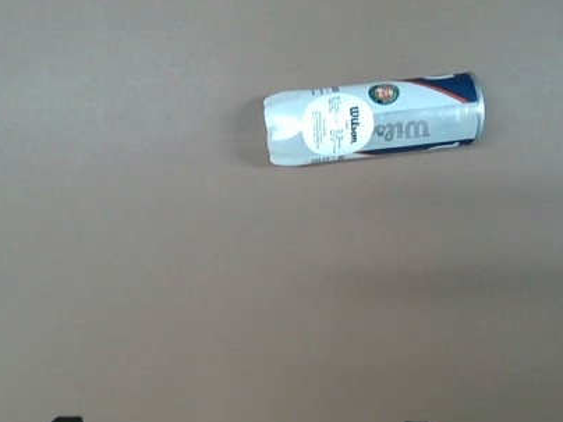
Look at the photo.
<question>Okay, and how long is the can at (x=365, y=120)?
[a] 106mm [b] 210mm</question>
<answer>[b] 210mm</answer>
